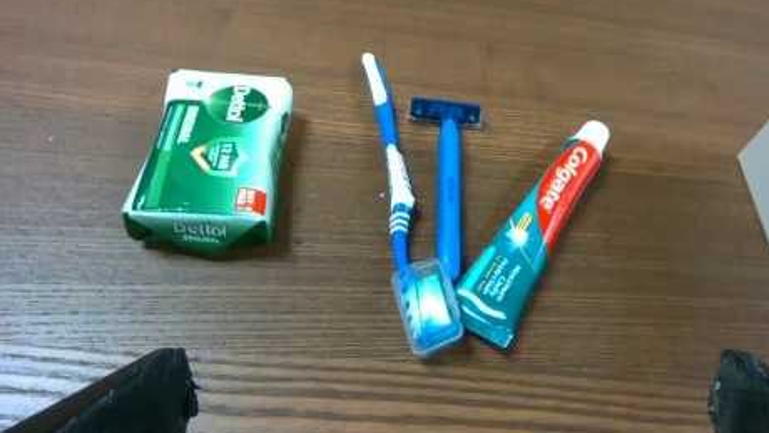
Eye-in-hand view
Query: With the green soap box at (198, 206) as the goal, is the required motion of the toothpaste tube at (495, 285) to the left or to the right in the image?
1: left
2: right
Result: 1
Query: Does 30 cm of forward motion overshoot the green soap box at (198, 206), in terms of where the gripper's fingertips end up?
1: No
2: Yes
Result: 2
Query: If the robot picked up the green soap box at (198, 206), which way would it have to carry it in the image to reach the toothpaste tube, down or up?
1: down
2: up
Result: 1
